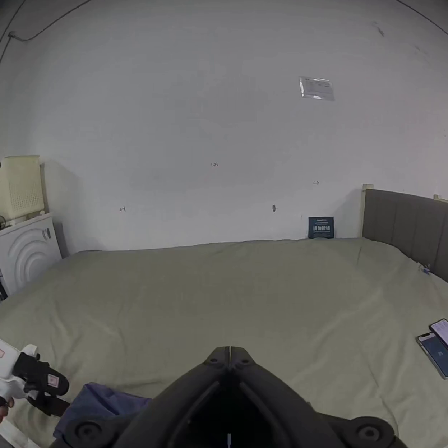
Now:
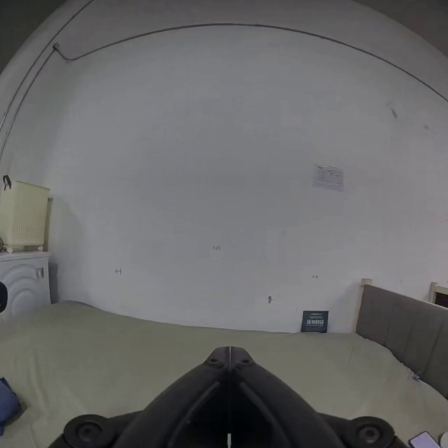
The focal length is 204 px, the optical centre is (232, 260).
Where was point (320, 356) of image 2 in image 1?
[329, 255]
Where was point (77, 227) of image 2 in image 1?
[74, 181]
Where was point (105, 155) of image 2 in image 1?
[87, 107]
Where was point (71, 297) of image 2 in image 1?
[80, 248]
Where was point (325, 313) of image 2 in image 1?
[330, 219]
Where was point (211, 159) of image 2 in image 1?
[195, 84]
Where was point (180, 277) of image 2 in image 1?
[183, 200]
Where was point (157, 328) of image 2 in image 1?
[168, 252]
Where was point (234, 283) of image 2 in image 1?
[236, 197]
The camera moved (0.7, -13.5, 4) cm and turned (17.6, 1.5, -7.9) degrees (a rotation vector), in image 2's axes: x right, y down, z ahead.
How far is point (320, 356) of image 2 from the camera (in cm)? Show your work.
Match in image 1: (329, 255)
Lens distortion: too large to triangulate
Estimated depth ≈ 80.9 cm
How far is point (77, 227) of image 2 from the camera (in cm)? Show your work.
Match in image 1: (74, 181)
Lens distortion: too large to triangulate
Estimated depth ≈ 119.5 cm
